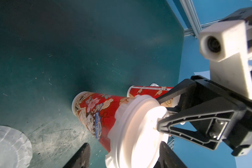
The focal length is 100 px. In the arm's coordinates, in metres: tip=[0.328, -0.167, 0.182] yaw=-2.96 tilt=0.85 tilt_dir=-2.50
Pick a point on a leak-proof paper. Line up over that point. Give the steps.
Leak-proof paper: at (117, 113)
Going straight down, the gripper lands at: (123, 142)
Gap right in the picture ≈ 0.009 m, after correcting for the viewing angle (in raw pixels, the point is left of the landing spot)
Gap up in the picture ≈ 0.019 m
Picture right, in the arm's axes = (cos(yaw), sin(yaw)) = (cos(-2.96), sin(-2.96)) = (-0.984, -0.181)
Picture up, in the arm's axes = (-sin(yaw), cos(yaw)) = (0.181, -0.984)
Move = gap right * picture right + gap up * picture up = 0.009 * (-0.984, -0.181) + 0.019 * (0.181, -0.984) = (-0.005, -0.020) m
New position = tip + move = (0.328, -0.167) + (-0.005, -0.020) = (0.323, -0.187) m
Length of the move = sqrt((-0.005)^2 + (-0.020)^2) = 0.021 m
Lined up before the move (within 0.02 m)? 0.021 >= 0.02, so no
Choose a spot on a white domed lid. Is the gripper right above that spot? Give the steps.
White domed lid: at (138, 129)
Going straight down, the gripper lands at: (123, 142)
Gap right in the picture ≈ 0.011 m
Gap up in the picture ≈ 0.010 m
Picture right, in the arm's axes = (cos(yaw), sin(yaw)) = (cos(-2.96), sin(-2.96)) = (-0.984, -0.181)
Picture up, in the arm's axes = (-sin(yaw), cos(yaw)) = (0.181, -0.984)
Move = gap right * picture right + gap up * picture up = 0.011 * (-0.984, -0.181) + 0.010 * (0.181, -0.984) = (-0.009, -0.012) m
New position = tip + move = (0.328, -0.167) + (-0.009, -0.012) = (0.319, -0.179) m
Length of the move = sqrt((-0.009)^2 + (-0.012)^2) = 0.015 m
Lined up (within 0.02 m)? 0.015 < 0.02, so yes
